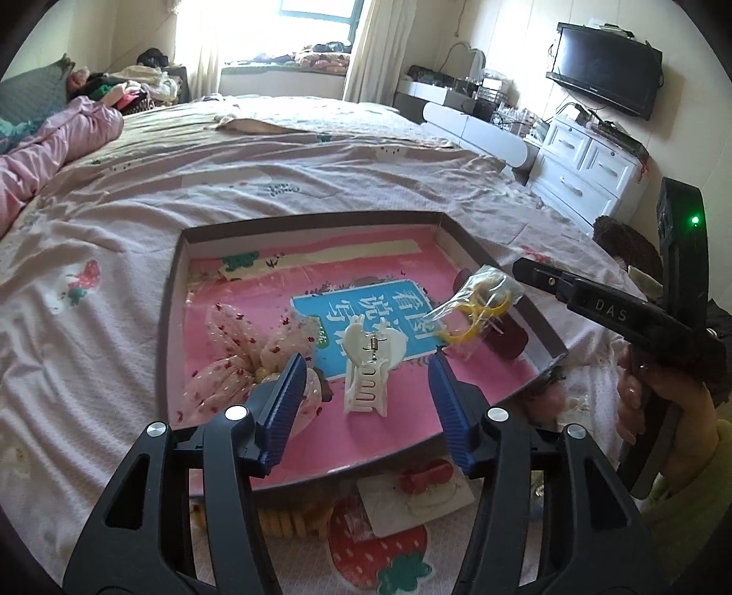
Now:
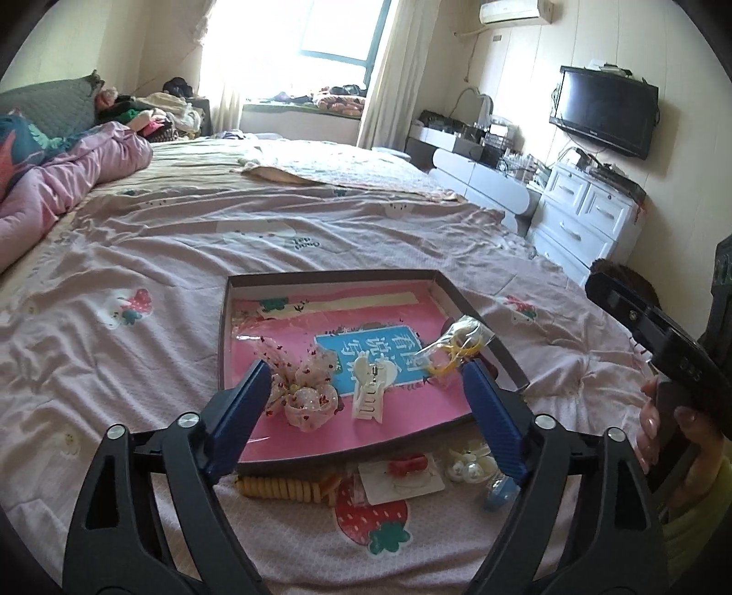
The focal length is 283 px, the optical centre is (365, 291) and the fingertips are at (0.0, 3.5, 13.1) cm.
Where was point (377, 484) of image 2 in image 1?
[384, 506]
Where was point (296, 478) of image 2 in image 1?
[268, 506]
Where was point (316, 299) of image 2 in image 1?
[294, 251]
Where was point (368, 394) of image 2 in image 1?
[365, 376]
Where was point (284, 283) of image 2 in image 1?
[252, 233]
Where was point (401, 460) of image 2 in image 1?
[417, 472]
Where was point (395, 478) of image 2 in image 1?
[409, 497]
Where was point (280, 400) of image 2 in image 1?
[240, 395]
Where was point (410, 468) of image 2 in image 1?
[429, 482]
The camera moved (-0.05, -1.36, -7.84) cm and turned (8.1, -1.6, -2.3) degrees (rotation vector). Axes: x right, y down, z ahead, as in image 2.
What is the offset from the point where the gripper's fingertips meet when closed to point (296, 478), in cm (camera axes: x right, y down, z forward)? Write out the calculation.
Match in image 1: (268, 506)
Lens distortion: too large to triangulate
Depth by eye ≈ 17.4 cm
Right of the camera ≈ -5.2 cm
Down from the camera ≈ 14.1 cm
Offset = (right, down, depth) − fingertips = (-5.2, 14.1, 17.4) − (0.0, 3.5, 13.1) = (-5.2, 10.6, 4.3) cm
Would the fingertips close on that exact spot? no
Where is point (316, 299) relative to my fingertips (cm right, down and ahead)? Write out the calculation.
Match in image 1: (294, 251)
Lens distortion: too large to triangulate
Depth by eye ≈ 36.2 cm
Right of the camera = (x − centre x) × depth ÷ focal length = (316 − 365) × 36.2 ÷ 283 = -6.3 cm
Down from the camera = (y − centre y) × depth ÷ focal length = (299 − 291) × 36.2 ÷ 283 = 1.0 cm
Offset = (right, down, depth) − fingertips = (-6.3, 1.0, 36.2) − (0.0, 3.5, 13.1) = (-6.3, -2.5, 23.1) cm
Would the fingertips close on that exact spot? no
